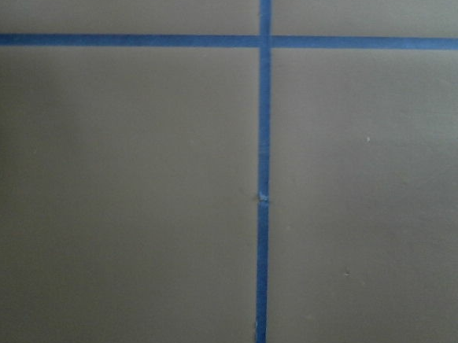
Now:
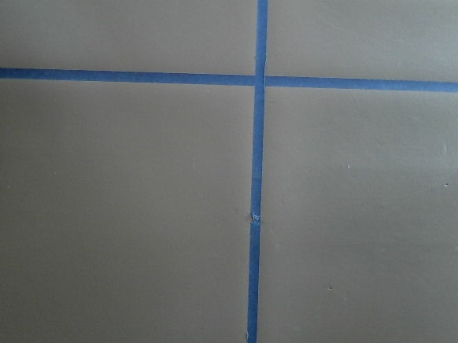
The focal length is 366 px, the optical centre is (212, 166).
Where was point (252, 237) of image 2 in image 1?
[259, 219]
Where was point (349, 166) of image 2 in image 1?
[368, 137]
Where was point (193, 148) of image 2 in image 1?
[190, 122]
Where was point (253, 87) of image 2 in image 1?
[257, 49]
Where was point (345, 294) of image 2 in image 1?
[363, 279]
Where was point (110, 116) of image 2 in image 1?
[95, 87]
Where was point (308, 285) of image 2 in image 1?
[322, 271]
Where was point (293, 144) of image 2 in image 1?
[305, 114]
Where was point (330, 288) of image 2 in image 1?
[347, 273]
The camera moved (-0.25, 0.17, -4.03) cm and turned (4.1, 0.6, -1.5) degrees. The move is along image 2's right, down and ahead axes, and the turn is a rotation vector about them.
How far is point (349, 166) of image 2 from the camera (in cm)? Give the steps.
Same point in image 1: (368, 137)
Lens distortion: small
Corrected for the turn = (368, 137) rotated by (-4.1, -0.6, 1.5) degrees = (363, 167)
Shift in x = 363 - 349 = 14 px
Pixels from centre = 363 - 212 = 151 px
Depth = (focal length * move right - pixels from centre * move ahead) / shift = (366 * (-0.25) - 151 * (-4.03)) / 14 = (-91.5 - (-608.53)) / 14 = 517.03 / 14 = 36.9 cm
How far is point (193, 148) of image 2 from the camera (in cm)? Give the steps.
Same point in image 1: (190, 122)
Lens distortion: small
Corrected for the turn = (190, 122) rotated by (-4.1, -0.6, 1.5) degrees = (187, 148)
Shift in x = 187 - 193 = -6 px, too small to triangulate
Estimated depth ≈ 35.7 cm
